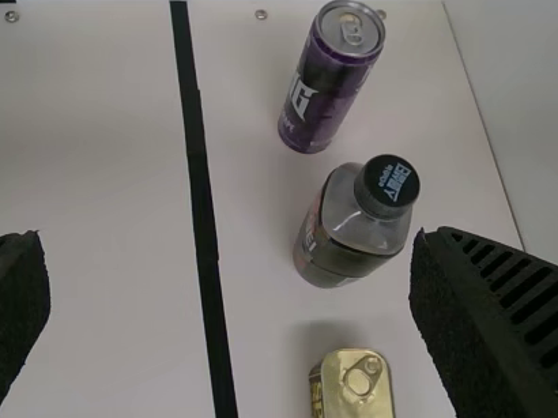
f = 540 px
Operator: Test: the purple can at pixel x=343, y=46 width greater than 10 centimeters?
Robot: no
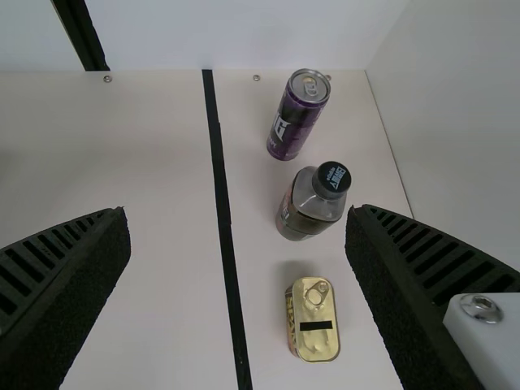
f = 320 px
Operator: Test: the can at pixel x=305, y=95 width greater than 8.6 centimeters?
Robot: no
